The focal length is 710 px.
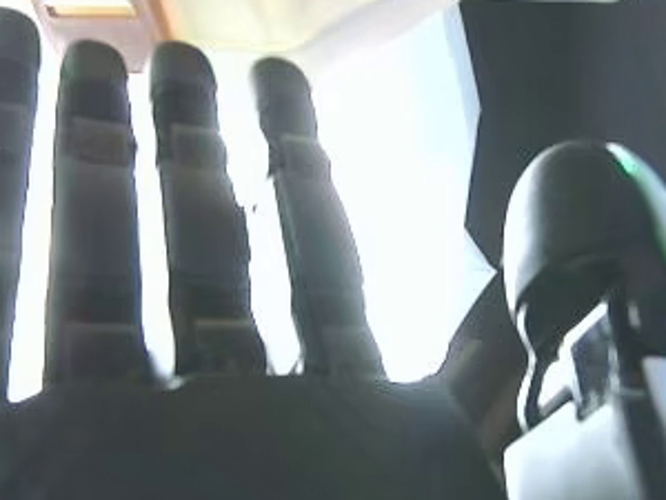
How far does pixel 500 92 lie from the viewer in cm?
91.6

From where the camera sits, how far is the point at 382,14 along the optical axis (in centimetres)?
23.2

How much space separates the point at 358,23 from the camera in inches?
8.91

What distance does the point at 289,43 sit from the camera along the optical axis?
0.212 metres

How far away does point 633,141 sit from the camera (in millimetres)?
863
